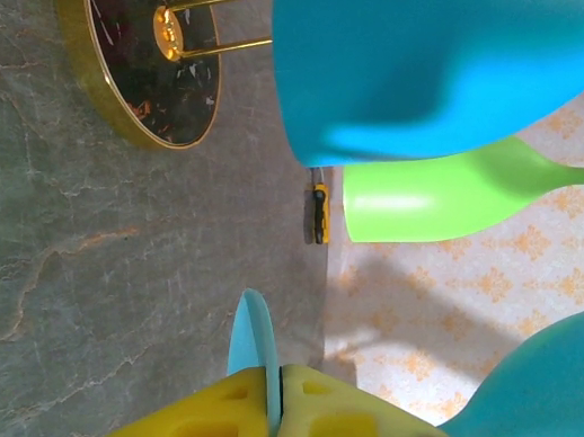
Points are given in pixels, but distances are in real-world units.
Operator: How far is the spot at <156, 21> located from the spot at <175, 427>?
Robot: 28.0 centimeters
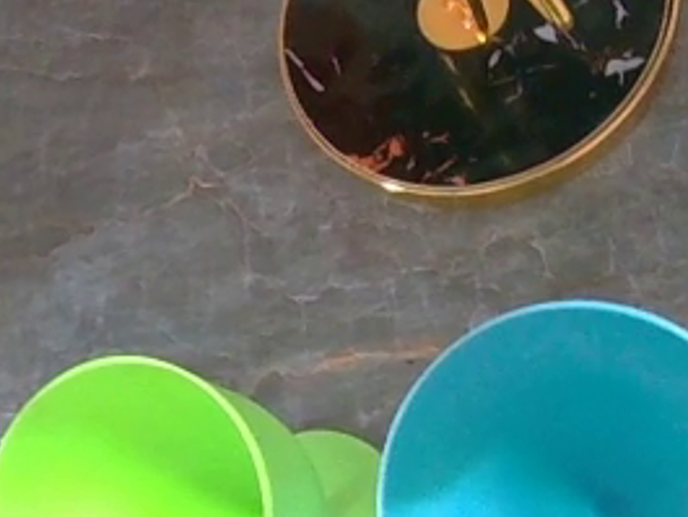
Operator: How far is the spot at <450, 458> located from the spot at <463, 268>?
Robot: 14.7 centimeters
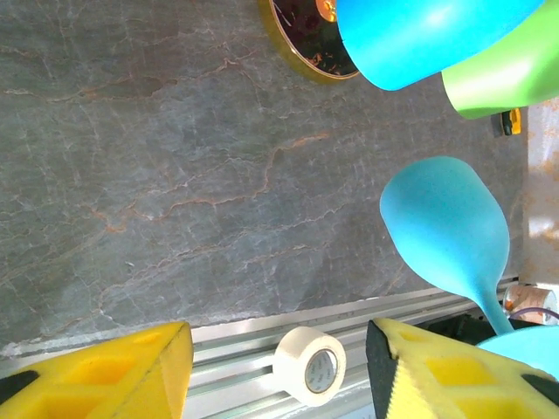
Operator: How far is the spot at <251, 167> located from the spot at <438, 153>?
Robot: 32.8 centimeters
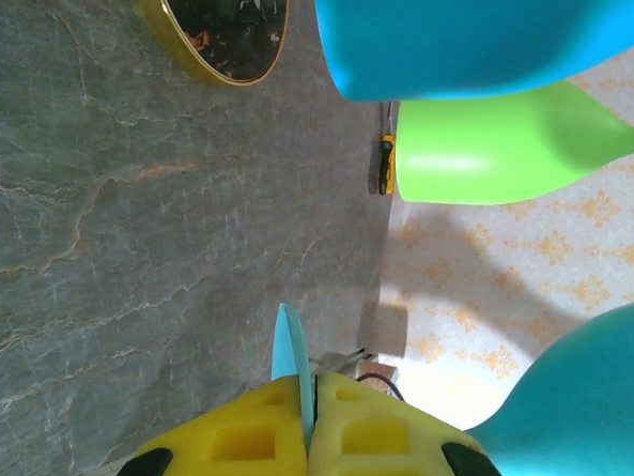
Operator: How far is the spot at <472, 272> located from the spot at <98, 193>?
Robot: 69.1 centimeters
